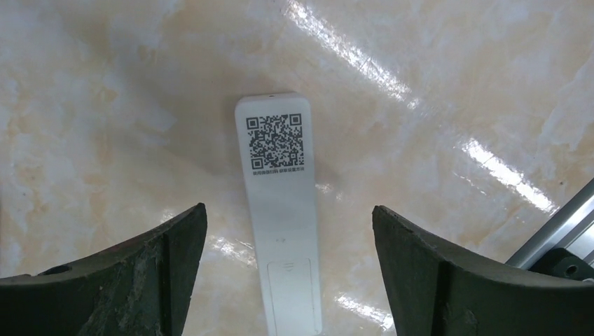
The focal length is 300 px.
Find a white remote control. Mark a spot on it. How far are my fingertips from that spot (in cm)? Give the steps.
Where the fingertips would meet: pixel (289, 211), depth ≈ 14.9 cm
White remote control: pixel (273, 115), depth ≈ 14.2 cm
Ahead = object depth - fingertip depth = 14.2 - 14.9 = -0.7 cm
Right of the fingertips ≈ -0.7 cm
Down from the fingertips ≈ -4.6 cm
Distance = √(ahead² + right² + down²) = √((-0.7)² + (-0.7)² + (-4.6)²) = 4.7 cm
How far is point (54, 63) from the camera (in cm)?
14.1
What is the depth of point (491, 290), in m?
0.06
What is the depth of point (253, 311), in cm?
20.7
